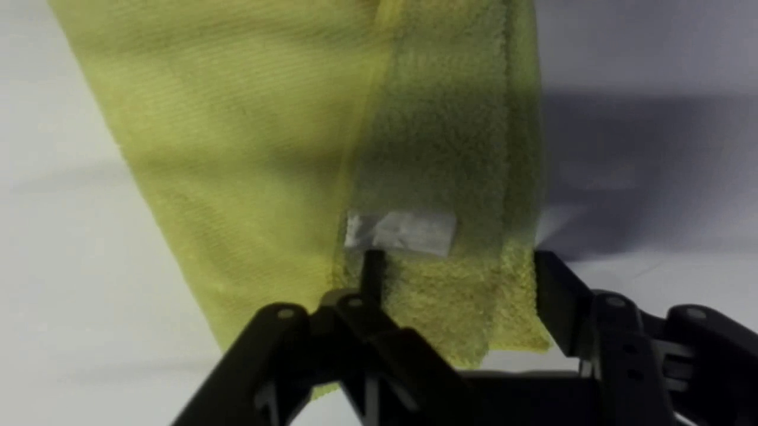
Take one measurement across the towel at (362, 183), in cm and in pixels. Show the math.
Actual size ≈ 14.2 cm
Edge pixels: (137, 183), (540, 183)
Apparent size = 540 − 137 = 403 px
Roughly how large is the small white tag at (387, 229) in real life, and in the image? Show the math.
Actual size ≈ 3.8 cm
Edge pixels: (346, 226), (454, 235)
Apparent size = √((454 − 346)² + (235 − 226)²) = 108 px
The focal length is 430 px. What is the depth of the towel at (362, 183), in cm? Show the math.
Distance = focal length × actual size ÷ apparent size = 430 × 14.2 ÷ 403 = 15.2 cm
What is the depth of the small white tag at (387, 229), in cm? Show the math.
Distance = focal length × actual size ÷ apparent size = 430 × 3.8 ÷ 108 = 15.1 cm
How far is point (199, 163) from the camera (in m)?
0.148
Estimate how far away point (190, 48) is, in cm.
13.5
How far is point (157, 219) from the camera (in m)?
0.162
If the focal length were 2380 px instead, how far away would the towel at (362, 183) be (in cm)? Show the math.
Distance = focal length × actual size ÷ apparent size = 2380 × 14.2 ÷ 403 = 83.9 cm
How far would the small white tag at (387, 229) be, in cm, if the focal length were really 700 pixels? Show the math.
Distance = focal length × actual size ÷ apparent size = 700 × 3.8 ÷ 108 = 24.6 cm
